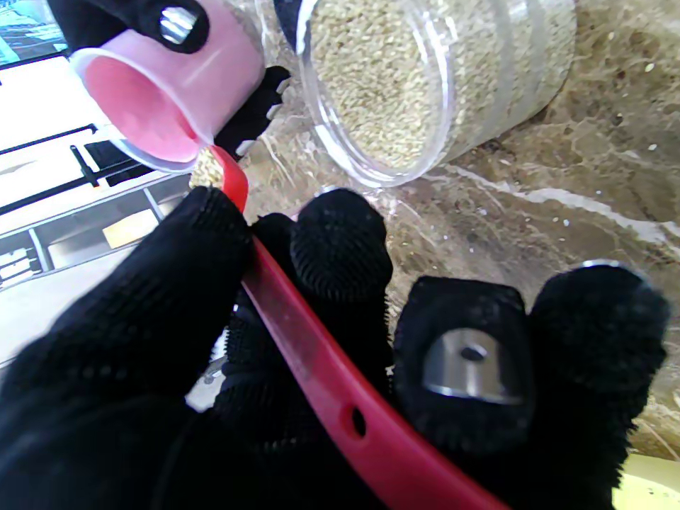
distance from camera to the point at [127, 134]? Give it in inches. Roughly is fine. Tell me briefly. Approximately 7in.
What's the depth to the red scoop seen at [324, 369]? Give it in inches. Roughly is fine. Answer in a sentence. The camera is 3in from the red scoop seen at [324, 369].
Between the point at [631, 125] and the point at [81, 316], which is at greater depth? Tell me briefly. Farther: the point at [631, 125]
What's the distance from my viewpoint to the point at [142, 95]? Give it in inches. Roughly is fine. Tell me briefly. 7in, roughly.
